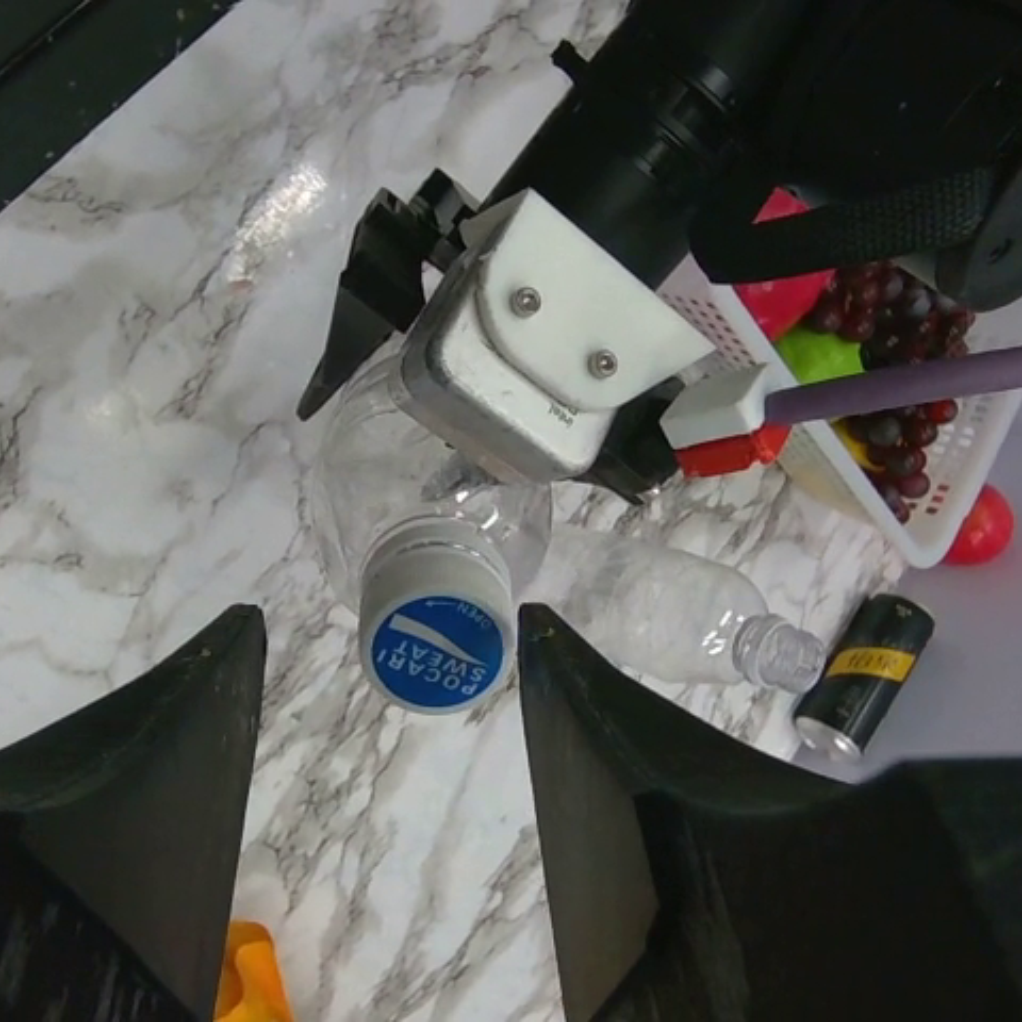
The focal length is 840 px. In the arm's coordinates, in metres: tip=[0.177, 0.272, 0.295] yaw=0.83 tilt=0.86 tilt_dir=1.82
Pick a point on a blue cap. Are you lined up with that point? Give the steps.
Blue cap: pixel (435, 641)
Spot straight below the gripper: (381, 622)
Error right in the picture ≈ 0.009 m
Error up in the picture ≈ -0.004 m
Picture right, in the arm's axes = (cos(yaw), sin(yaw)) = (cos(0.83), sin(0.83)) = (0.675, 0.738)
Picture up, in the arm's axes = (-sin(yaw), cos(yaw)) = (-0.738, 0.675)
Move = error right × picture right + error up × picture up = 0.009 × (0.675, 0.738) + (-0.004) × (-0.738, 0.675) = (0.009, 0.004) m
New position = tip + move = (0.177, 0.272) + (0.009, 0.004) = (0.186, 0.276) m
Distance to move = √(0.009² + 0.004²) = 0.010 m
Lined up (within 0.02 m)? 0.010 < 0.02, so yes
